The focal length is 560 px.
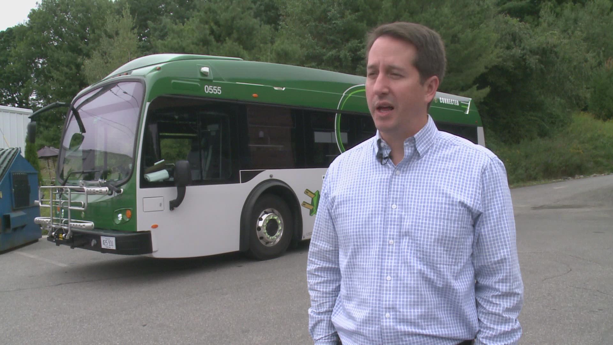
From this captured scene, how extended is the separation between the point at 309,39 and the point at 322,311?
20.4m

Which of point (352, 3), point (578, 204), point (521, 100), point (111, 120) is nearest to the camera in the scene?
point (111, 120)

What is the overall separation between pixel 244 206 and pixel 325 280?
619 cm

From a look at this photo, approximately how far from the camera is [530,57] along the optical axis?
87.8 ft

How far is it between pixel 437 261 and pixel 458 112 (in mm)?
12036

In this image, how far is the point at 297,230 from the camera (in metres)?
9.14

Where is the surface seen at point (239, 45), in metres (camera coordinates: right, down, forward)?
(-2.85, -5.44, 23.88)

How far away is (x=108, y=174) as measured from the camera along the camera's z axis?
7395 millimetres

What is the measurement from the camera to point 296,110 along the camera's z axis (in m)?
9.21

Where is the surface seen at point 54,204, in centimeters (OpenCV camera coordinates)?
(-358, 46, 793)

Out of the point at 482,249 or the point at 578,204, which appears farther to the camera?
the point at 578,204

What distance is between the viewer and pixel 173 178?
7.43m

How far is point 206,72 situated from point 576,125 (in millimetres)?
35270

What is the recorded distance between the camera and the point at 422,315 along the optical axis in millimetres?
1870

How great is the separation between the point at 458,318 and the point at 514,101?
1210 inches

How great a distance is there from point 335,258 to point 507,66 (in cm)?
2709

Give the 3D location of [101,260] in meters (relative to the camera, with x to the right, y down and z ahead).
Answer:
(-3.35, 1.43, 9.10)

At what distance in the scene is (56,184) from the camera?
8.20 meters

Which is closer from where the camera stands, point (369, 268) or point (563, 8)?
point (369, 268)

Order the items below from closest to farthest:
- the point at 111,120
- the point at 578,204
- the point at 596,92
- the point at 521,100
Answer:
the point at 111,120 → the point at 578,204 → the point at 521,100 → the point at 596,92

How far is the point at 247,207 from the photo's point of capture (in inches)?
325

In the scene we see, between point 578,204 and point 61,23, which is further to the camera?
point 61,23

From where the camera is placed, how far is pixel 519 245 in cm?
948
